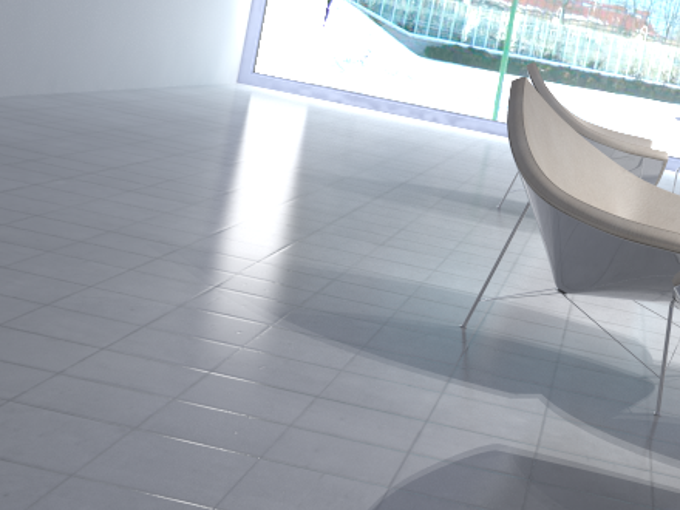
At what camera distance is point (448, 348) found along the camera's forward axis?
12.4 ft

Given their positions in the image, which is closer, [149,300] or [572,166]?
[149,300]

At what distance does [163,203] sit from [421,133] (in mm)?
5435

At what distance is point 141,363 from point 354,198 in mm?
3260

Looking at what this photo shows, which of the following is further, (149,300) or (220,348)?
(149,300)

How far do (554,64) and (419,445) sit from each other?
35.2 ft

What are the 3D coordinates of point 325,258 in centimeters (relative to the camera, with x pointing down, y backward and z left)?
(1, -473, 5)

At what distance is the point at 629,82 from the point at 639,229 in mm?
10085

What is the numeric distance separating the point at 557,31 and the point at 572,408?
33.5 feet

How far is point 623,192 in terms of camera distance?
13.5 feet

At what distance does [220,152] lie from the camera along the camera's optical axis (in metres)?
7.09

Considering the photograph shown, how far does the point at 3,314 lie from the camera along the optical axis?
334 cm

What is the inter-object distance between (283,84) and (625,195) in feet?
27.0

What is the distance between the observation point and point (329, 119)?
10.2m

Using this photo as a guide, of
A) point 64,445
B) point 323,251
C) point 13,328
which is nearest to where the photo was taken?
point 64,445

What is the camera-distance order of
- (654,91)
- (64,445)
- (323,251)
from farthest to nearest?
1. (654,91)
2. (323,251)
3. (64,445)

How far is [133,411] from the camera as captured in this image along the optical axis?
2.80 metres

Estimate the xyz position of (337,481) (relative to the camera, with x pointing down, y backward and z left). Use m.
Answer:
(0.42, -2.59, 0.00)

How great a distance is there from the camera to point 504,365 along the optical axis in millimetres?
3687

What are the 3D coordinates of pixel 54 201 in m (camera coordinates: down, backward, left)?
(-0.19, -4.89, 0.98)

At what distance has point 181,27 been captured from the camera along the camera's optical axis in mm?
10394

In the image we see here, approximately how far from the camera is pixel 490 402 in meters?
3.30

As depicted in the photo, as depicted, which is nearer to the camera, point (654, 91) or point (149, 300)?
point (149, 300)
